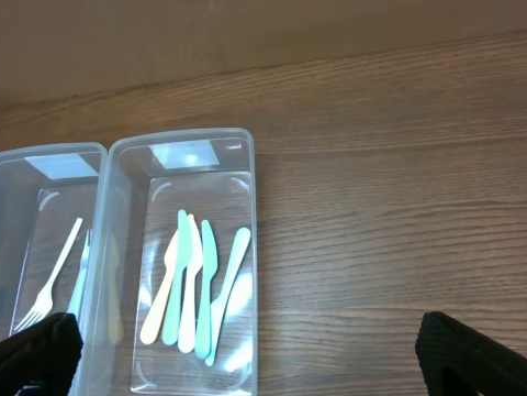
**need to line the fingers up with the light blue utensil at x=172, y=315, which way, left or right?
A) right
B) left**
B) left

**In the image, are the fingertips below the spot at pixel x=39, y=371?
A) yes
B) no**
B) no

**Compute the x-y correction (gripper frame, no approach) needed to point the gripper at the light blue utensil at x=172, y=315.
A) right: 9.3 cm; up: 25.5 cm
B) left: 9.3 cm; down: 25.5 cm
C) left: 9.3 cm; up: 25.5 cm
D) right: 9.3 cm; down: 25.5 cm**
B) left: 9.3 cm; down: 25.5 cm

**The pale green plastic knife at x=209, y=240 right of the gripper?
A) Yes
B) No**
B) No

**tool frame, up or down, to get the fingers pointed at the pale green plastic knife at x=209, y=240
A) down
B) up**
A) down

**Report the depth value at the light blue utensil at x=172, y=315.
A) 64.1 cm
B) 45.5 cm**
B) 45.5 cm

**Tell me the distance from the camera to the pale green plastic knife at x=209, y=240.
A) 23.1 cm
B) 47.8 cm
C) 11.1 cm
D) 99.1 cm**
B) 47.8 cm

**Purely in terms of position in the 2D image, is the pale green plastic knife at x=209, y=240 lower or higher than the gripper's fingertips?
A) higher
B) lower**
A) higher

